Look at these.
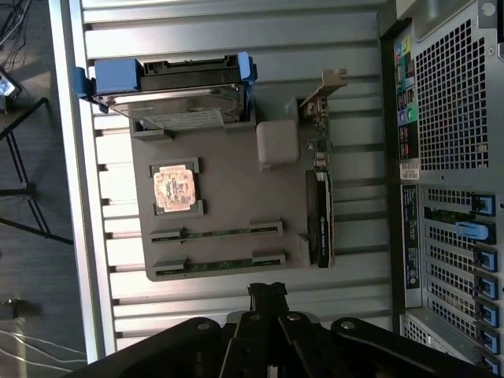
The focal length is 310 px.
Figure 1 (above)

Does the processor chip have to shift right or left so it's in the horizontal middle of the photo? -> Right
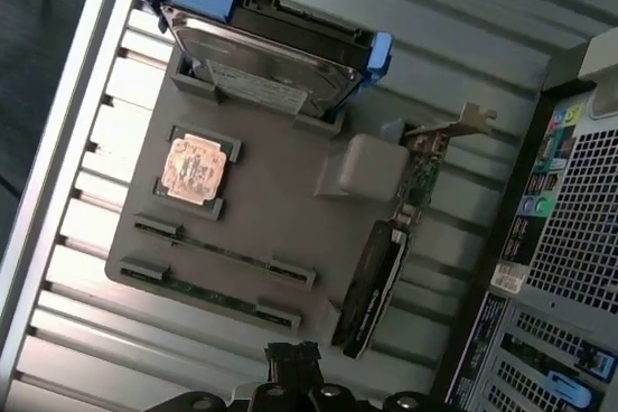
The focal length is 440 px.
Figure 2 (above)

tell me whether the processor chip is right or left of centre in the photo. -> Left
